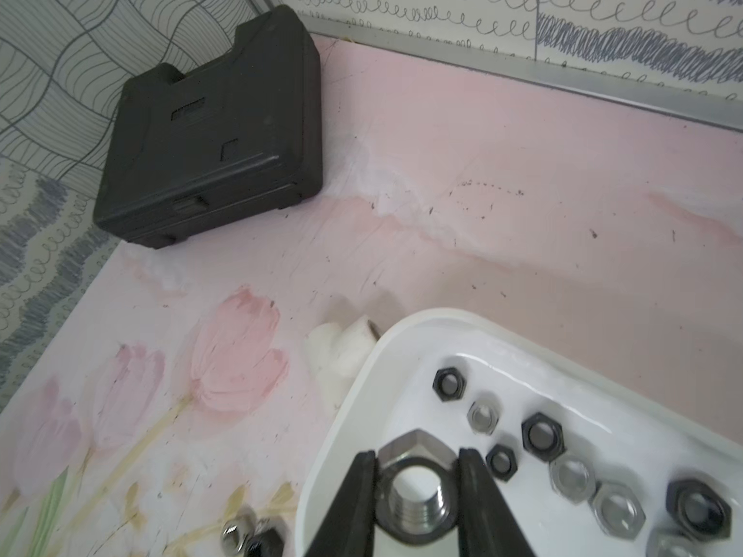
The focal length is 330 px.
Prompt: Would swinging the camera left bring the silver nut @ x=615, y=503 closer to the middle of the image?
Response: no

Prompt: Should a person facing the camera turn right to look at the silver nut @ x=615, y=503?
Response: no

